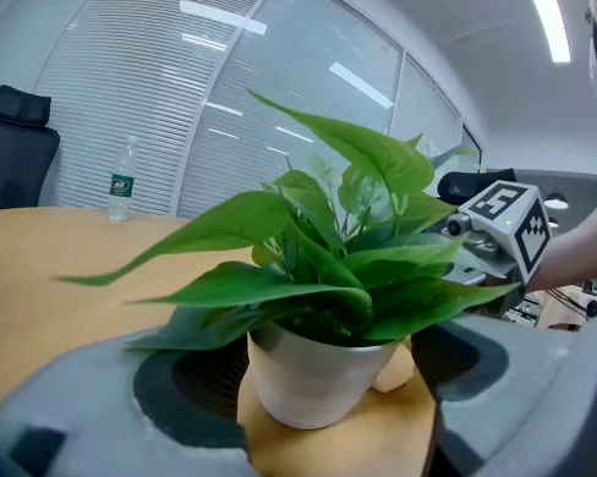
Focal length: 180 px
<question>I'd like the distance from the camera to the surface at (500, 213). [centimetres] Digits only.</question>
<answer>10.8</answer>
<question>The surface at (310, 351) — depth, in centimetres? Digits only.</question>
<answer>8.3</answer>
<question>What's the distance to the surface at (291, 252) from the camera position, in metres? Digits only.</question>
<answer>0.104</answer>
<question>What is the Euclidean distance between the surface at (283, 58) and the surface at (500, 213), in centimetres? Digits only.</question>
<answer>116.4</answer>
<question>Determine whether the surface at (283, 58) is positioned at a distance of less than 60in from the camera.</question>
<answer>yes</answer>
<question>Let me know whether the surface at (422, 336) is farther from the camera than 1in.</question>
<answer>yes</answer>
